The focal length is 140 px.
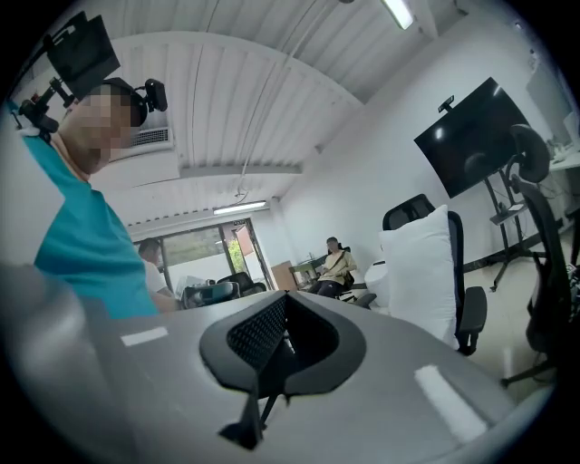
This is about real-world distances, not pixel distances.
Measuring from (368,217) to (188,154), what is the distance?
2.90 m

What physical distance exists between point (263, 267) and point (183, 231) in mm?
2448

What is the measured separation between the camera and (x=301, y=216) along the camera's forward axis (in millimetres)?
3350

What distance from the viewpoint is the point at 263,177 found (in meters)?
2.90

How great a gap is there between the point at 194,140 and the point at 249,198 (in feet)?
6.92

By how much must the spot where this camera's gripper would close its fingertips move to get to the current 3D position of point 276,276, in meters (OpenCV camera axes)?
(-0.306, 1.288, 3.480)

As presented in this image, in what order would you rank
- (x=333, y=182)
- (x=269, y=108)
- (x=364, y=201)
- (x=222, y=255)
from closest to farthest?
(x=269, y=108)
(x=364, y=201)
(x=333, y=182)
(x=222, y=255)

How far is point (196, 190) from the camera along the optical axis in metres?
2.40

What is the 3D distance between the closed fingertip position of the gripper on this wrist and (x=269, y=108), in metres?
2.10

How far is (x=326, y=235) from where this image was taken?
280.8 centimetres

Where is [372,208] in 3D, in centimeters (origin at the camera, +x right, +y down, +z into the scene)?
(128.7, -28.4, 191.8)

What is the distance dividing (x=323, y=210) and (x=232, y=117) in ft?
7.31

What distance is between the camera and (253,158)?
2.26 meters

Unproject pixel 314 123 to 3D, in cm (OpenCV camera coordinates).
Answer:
(42.0, -169.9, 192.2)

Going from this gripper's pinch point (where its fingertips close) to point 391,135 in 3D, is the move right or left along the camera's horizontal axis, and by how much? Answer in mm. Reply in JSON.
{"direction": "right", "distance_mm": 1401}

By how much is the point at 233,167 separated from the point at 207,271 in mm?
2647

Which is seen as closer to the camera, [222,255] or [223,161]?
[223,161]

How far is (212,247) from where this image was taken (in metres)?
3.43

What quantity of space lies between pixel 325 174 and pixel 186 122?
2.37m

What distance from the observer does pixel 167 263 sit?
2741mm

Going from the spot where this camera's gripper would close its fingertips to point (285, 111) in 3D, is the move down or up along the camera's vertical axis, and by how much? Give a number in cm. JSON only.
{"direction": "up", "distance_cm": 166.0}

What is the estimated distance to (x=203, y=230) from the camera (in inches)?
135.85

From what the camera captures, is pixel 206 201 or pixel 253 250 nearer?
pixel 206 201

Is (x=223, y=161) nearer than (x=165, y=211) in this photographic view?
Yes

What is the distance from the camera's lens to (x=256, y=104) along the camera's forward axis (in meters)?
1.35

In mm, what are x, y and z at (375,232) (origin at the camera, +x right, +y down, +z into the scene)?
(1358, 80, 1931)

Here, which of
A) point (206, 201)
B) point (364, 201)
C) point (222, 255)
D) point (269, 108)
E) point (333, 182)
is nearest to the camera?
point (269, 108)
